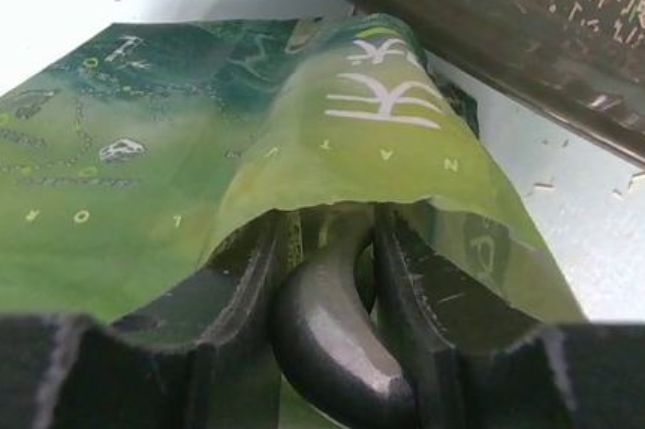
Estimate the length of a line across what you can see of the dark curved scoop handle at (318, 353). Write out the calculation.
True size: about 1.7 cm
Edges: (281, 365), (378, 335)
Size in pixels = sqrt((378 - 281)^2 + (365 - 335)^2) = 102 px
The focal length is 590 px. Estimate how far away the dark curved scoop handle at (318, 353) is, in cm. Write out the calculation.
Depth = focal length * true size / size in pixels = 590 * 1.7 / 102 = 9.8 cm
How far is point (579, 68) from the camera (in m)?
0.22
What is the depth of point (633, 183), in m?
0.31
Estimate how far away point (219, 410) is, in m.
0.06
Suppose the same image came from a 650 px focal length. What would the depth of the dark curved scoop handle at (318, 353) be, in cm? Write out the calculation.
Depth = focal length * true size / size in pixels = 650 * 1.7 / 102 = 10.8 cm
